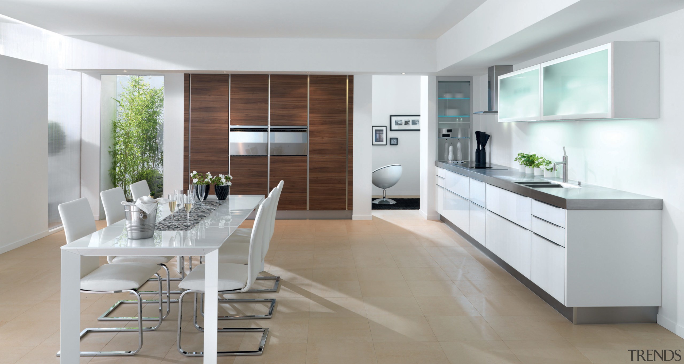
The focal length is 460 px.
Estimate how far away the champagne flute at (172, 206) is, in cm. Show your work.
Edges: (170, 194), (172, 220)
Physical span ≈ 17.6 cm
Apparent span = √((172 − 170)² + (220 − 194)²) = 26 px
Depth = focal length × physical span / apparent span = 460 × 17.6 / 26 = 311.4 cm
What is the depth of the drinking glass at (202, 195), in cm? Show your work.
Edges: (201, 184), (201, 203)
Physical span ≈ 16.6 cm
Apparent span = 203 − 184 = 19 px
Depth = focal length × physical span / apparent span = 460 × 16.6 / 19 = 401.9 cm
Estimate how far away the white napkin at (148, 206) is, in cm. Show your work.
Edges: (121, 202), (169, 201)
Physical span ≈ 27.7 cm
Apparent span = √((169 − 121)² + (202 − 201)²) = 48 px
Depth = focal length × physical span / apparent span = 460 × 27.7 / 48 = 265.5 cm
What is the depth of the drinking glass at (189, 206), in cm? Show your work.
Edges: (188, 189), (188, 220)
Physical span ≈ 21.5 cm
Apparent span = 220 − 189 = 31 px
Depth = focal length × physical span / apparent span = 460 × 21.5 / 31 = 319.0 cm
